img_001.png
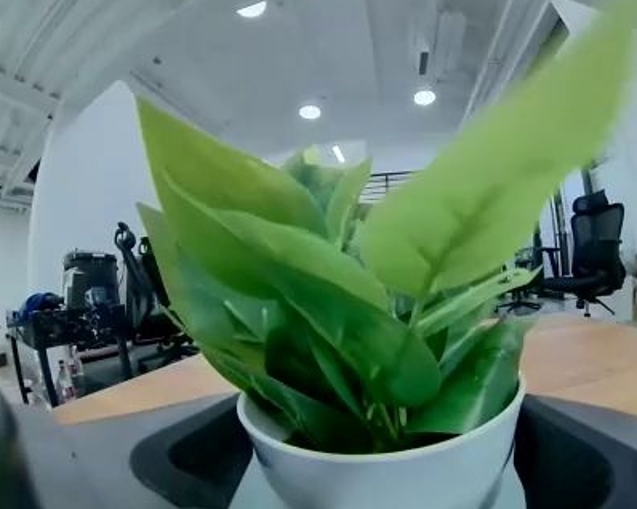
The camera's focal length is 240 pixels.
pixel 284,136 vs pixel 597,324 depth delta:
7.1 m.
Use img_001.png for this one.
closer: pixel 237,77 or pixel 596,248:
Pixel 596,248.
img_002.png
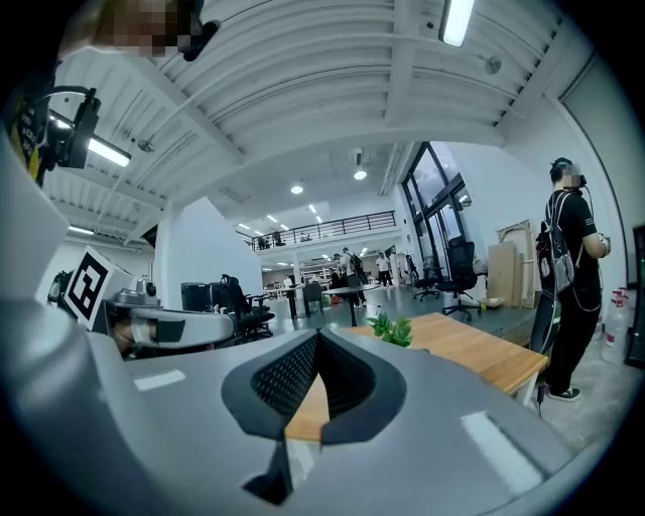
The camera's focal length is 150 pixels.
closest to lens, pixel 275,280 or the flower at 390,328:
The flower at 390,328.
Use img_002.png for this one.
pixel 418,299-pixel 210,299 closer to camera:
Pixel 210,299.
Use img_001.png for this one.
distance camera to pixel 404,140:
6.4 m.
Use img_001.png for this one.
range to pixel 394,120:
6.1 m.
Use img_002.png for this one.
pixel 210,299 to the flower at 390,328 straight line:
3.2 m.
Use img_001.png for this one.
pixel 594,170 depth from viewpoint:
1.9 m.
